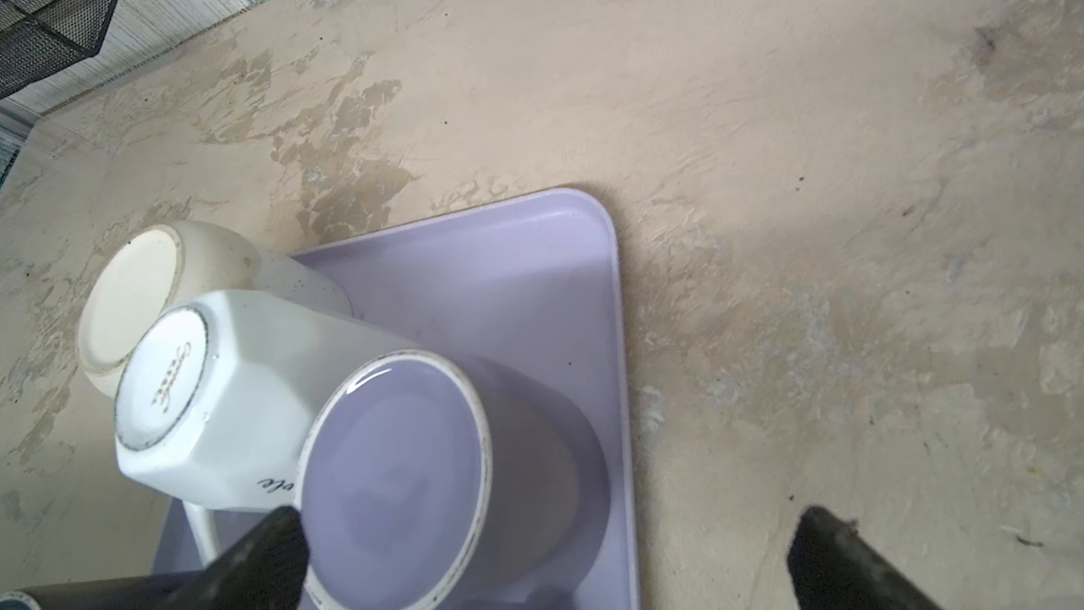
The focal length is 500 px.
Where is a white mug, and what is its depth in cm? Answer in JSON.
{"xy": [185, 258], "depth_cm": 22.7}
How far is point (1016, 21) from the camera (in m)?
0.215
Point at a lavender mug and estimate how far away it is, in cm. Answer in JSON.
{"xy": [451, 477], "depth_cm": 14.1}
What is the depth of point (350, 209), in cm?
34.3
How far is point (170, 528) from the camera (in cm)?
28.0
